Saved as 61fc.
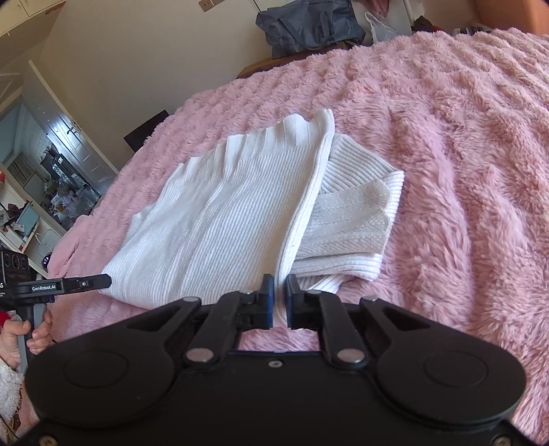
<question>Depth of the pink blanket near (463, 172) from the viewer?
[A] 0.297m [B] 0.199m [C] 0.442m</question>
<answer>[B]</answer>
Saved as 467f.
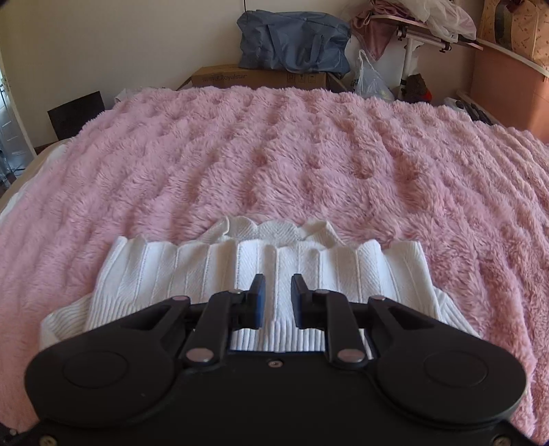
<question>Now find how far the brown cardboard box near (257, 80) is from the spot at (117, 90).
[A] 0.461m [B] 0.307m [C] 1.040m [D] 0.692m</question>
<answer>[C]</answer>
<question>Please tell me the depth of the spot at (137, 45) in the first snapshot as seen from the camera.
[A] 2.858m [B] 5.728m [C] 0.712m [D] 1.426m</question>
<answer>[D]</answer>
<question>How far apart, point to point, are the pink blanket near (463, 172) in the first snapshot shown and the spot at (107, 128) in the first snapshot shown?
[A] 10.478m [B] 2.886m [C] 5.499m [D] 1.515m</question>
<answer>[B]</answer>
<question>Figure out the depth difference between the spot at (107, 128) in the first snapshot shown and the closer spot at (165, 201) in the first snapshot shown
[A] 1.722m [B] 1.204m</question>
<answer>[A]</answer>
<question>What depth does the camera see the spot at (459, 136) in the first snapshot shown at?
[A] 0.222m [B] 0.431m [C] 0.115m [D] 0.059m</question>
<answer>[A]</answer>
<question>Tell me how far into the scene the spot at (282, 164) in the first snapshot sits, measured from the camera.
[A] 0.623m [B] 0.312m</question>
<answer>[B]</answer>
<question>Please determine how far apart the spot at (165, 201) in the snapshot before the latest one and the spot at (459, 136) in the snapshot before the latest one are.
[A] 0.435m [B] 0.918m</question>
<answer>[A]</answer>
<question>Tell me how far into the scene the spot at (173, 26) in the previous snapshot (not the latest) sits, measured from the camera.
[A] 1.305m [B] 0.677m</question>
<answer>[A]</answer>
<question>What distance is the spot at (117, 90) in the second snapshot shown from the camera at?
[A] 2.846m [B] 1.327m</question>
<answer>[B]</answer>
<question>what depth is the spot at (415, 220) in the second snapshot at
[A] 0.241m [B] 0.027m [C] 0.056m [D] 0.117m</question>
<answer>[A]</answer>
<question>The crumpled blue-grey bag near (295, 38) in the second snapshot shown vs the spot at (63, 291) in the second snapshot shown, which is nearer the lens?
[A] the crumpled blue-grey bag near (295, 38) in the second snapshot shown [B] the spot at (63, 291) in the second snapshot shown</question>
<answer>[B]</answer>
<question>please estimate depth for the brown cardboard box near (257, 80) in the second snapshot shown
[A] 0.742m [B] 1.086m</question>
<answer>[B]</answer>
